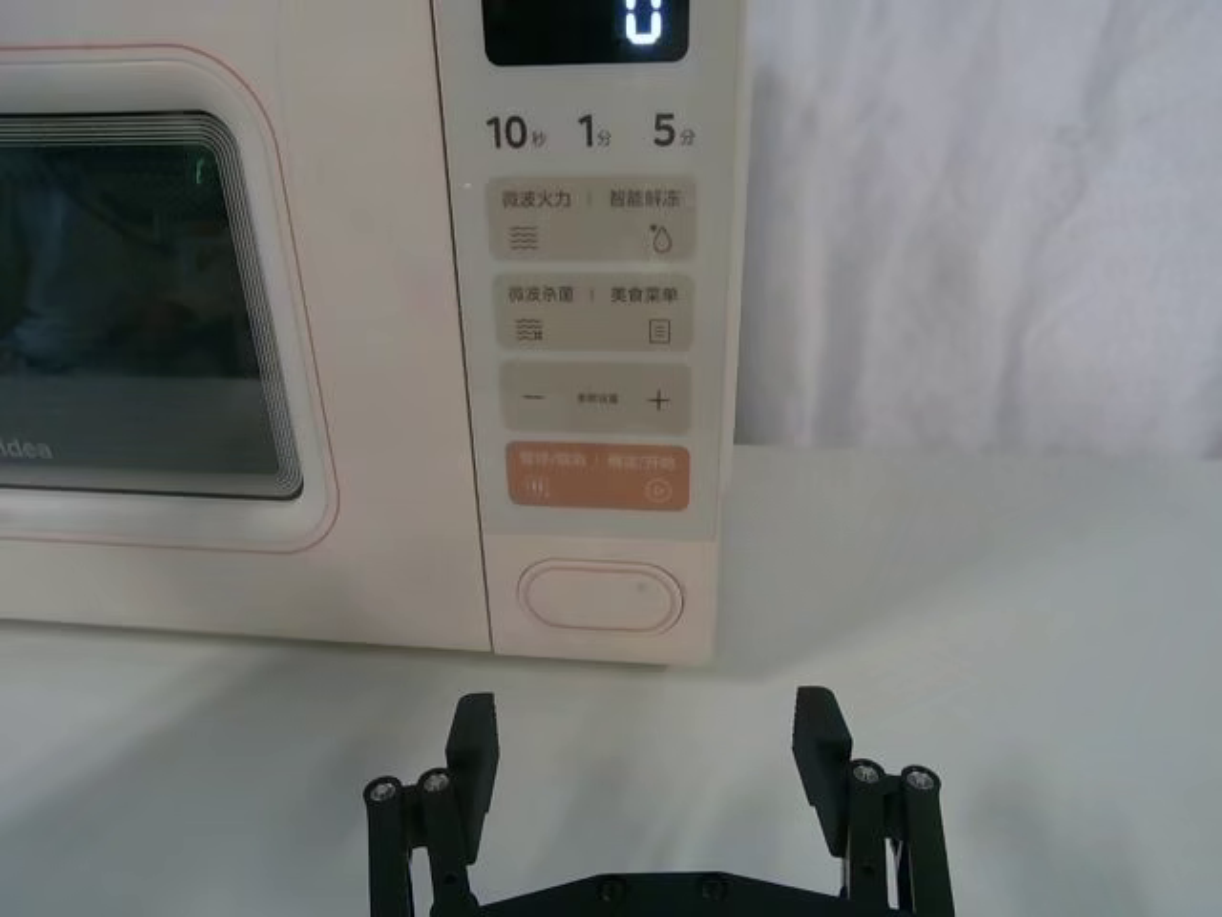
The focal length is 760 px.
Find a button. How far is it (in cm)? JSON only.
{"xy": [566, 593], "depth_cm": 26.1}
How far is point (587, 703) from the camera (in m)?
0.27
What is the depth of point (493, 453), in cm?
24.2
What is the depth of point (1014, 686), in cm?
27.8
